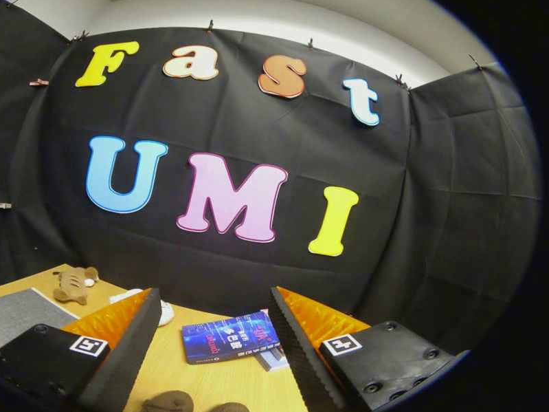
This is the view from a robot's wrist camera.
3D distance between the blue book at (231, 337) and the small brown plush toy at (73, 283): 56 centimeters.
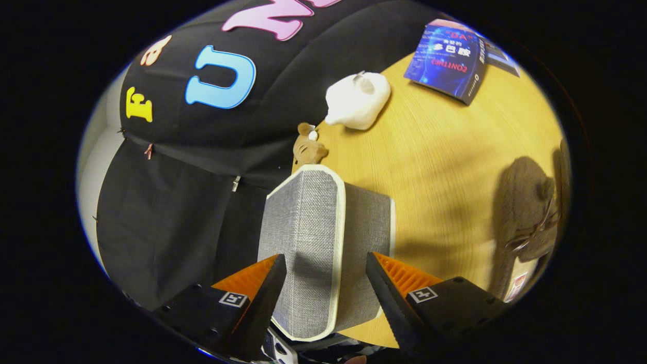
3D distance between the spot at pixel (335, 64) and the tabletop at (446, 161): 50 centimeters.
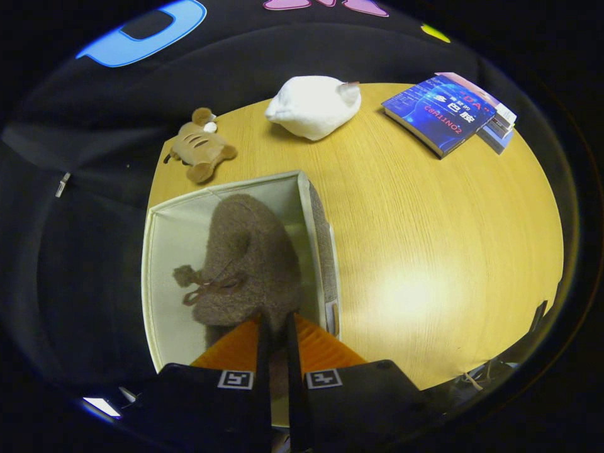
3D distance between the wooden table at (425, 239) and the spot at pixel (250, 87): 59 centimeters.
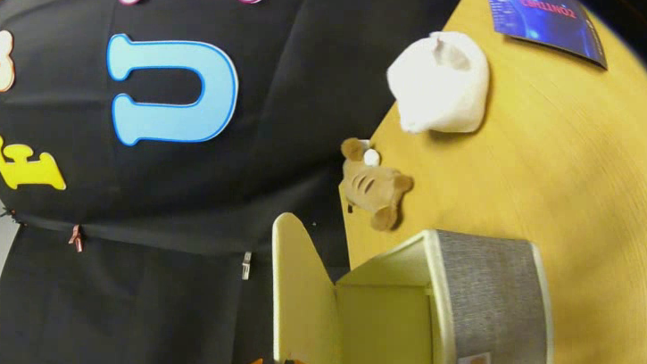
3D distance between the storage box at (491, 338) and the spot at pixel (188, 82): 69 centimeters.
